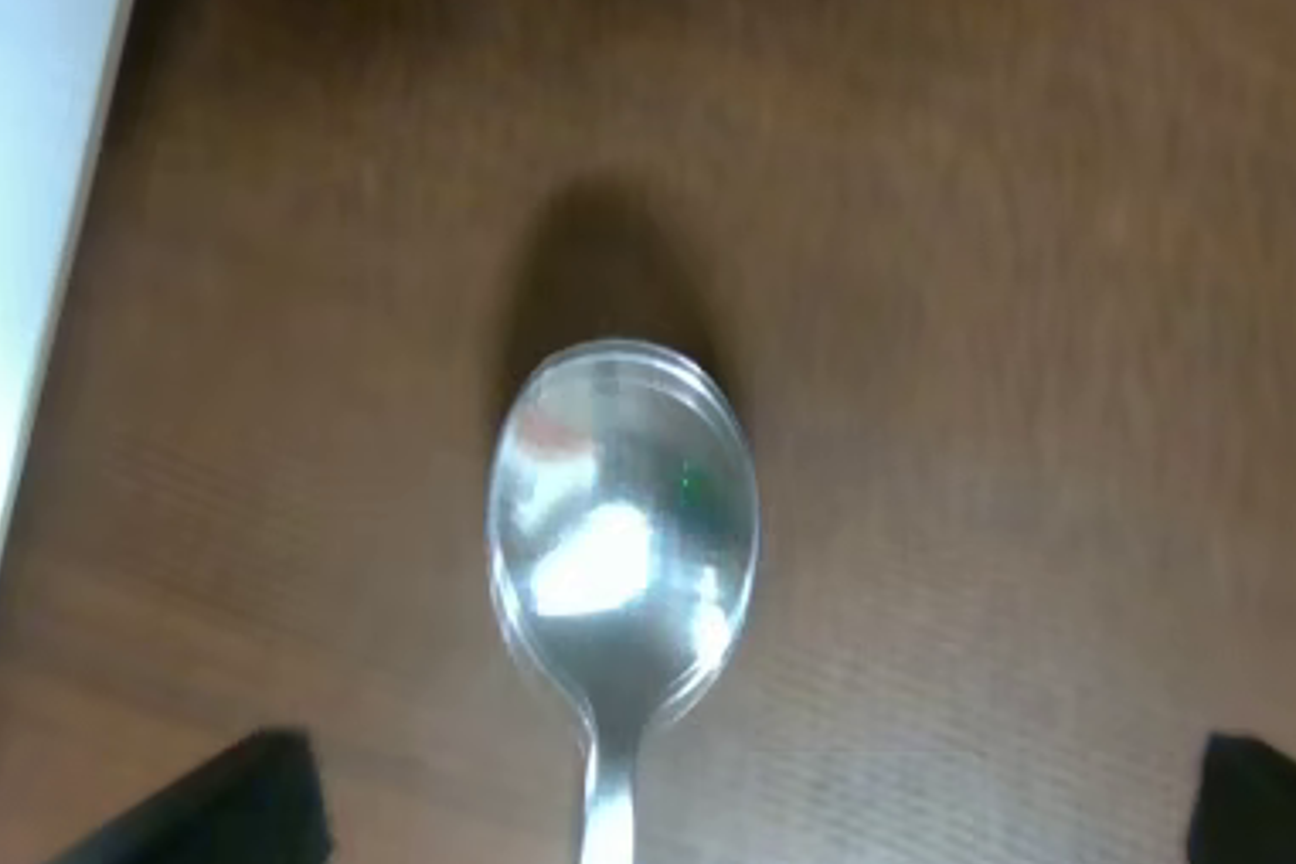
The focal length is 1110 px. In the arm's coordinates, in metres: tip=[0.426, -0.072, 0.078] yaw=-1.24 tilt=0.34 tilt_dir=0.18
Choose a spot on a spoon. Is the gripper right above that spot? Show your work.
Spoon: pixel (624, 471)
Where the gripper would land: (722, 561)
Offset right in the image ~ -0.014 m
Offset up in the image ~ 0.014 m
Image right, in the arm's axes = (cos(yaw), sin(yaw)) = (cos(-1.24), sin(-1.24)) = (0.325, -0.946)
Image up, in the arm's axes = (-sin(yaw), cos(yaw)) = (0.946, 0.325)
Move = offset right * image right + offset up * image up = -0.014 * (0.325, -0.946) + 0.014 * (0.946, 0.325) = (0.009, 0.018) m
Goal = tip + move = (0.426, -0.072) + (0.009, 0.018) = (0.435, -0.054) m
Distance to move = sqrt(0.009**2 + 0.018**2) = 0.02012 m
Lined up (within 0.02 m)? 0.02012 >= 0.02, so no
